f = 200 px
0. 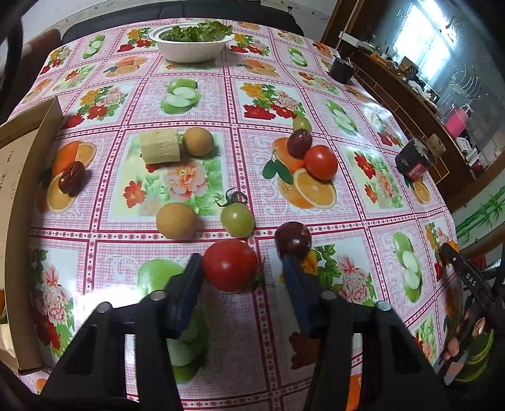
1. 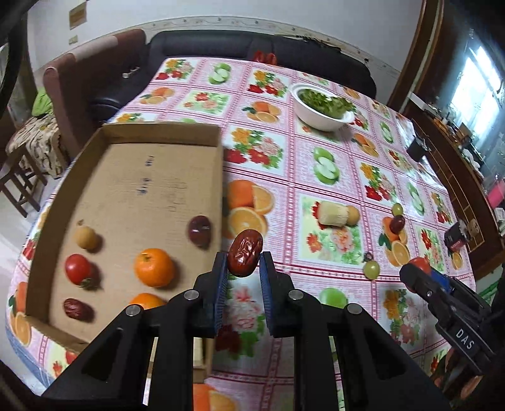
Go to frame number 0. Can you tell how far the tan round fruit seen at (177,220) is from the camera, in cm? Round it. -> roughly 12 cm
